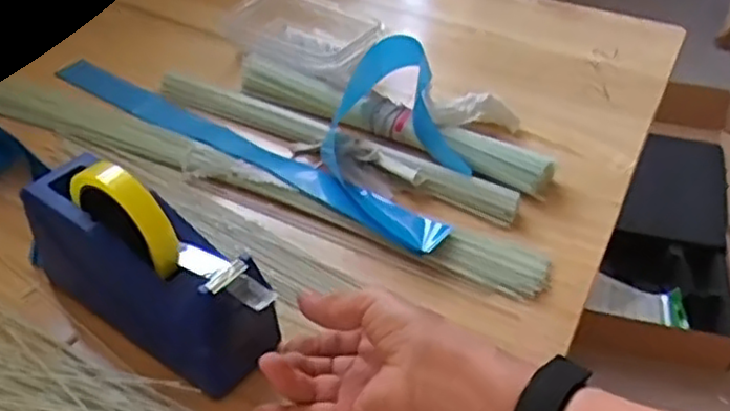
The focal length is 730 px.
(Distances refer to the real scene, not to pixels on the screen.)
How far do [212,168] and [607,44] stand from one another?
518 mm

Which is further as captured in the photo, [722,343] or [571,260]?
[722,343]

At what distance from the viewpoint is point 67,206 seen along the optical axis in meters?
0.530

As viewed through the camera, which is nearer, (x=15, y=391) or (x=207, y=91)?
(x=15, y=391)

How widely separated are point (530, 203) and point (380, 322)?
28.8 centimetres

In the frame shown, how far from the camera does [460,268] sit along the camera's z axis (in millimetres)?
613

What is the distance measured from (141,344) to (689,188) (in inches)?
41.50

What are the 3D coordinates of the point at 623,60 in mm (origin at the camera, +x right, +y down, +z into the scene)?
(311, -175, 880)

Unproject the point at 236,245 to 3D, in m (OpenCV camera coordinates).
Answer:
(-0.111, 0.035, 0.633)

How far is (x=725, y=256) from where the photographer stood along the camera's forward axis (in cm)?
125.3

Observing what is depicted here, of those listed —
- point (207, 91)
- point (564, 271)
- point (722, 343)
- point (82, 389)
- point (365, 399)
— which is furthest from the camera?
point (722, 343)

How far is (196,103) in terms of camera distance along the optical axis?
2.628 ft

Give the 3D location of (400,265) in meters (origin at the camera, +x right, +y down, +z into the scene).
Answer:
(0.030, 0.051, 0.620)

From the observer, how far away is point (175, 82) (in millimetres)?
817

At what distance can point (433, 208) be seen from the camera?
0.679 meters

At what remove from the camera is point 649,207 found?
1278mm

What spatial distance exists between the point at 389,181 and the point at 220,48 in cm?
40.3

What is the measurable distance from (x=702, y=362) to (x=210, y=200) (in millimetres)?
831

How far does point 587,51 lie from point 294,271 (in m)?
0.501

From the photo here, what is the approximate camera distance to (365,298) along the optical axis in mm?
456

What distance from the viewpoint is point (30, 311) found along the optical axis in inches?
22.73

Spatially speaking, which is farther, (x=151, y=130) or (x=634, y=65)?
(x=634, y=65)

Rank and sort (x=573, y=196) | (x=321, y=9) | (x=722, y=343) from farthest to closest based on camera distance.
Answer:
(x=722, y=343)
(x=321, y=9)
(x=573, y=196)
